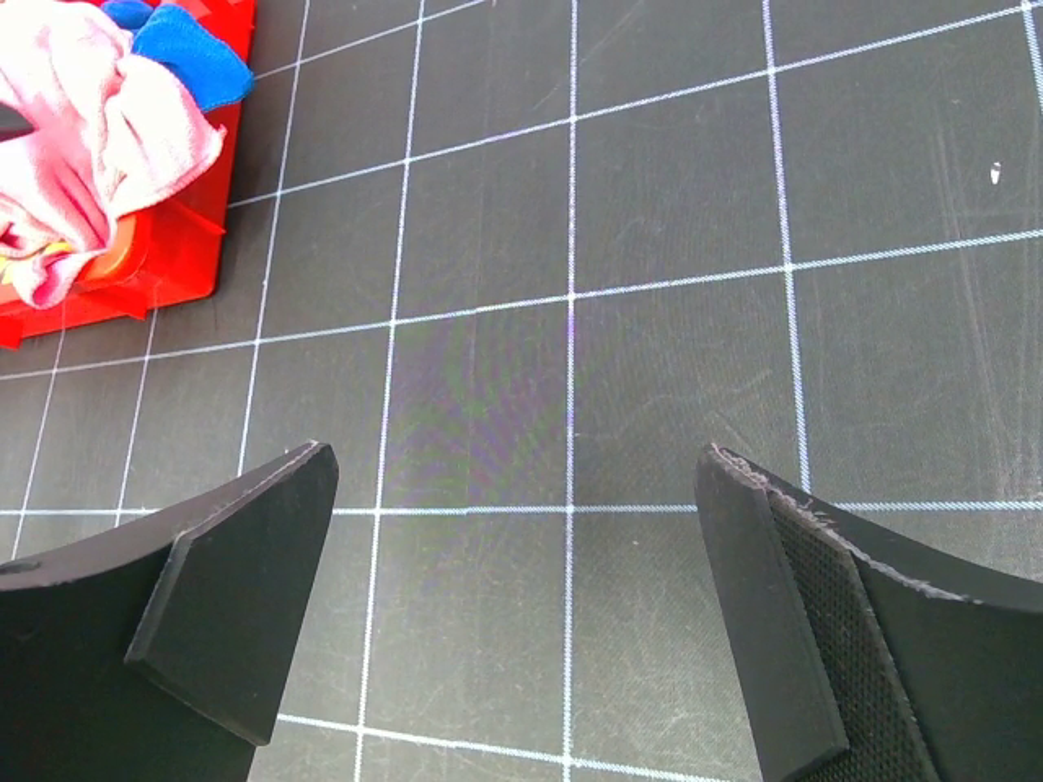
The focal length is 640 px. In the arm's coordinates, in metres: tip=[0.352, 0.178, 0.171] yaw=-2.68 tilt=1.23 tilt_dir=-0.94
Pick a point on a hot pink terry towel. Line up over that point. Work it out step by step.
Hot pink terry towel: pixel (121, 139)
Spot straight below the gripper: (660, 530)
Error right in the image ≈ -0.273 m
Error up in the image ≈ 0.219 m
Image right, in the arm's axes = (cos(yaw), sin(yaw)) = (cos(-2.68), sin(-2.68)) = (-0.895, -0.445)
Image up, in the arm's axes = (-sin(yaw), cos(yaw)) = (0.445, -0.895)
Move = error right × image right + error up × image up = -0.273 × (-0.895, -0.445) + 0.219 × (0.445, -0.895) = (0.342, -0.075) m
Target = tip + move = (0.352, 0.178) + (0.342, -0.075) = (0.694, 0.103) m
Length of the move = √(0.342² + (-0.075)²) = 0.350 m
Lined up already (within 0.02 m)? 0.350 ≥ 0.02, so no
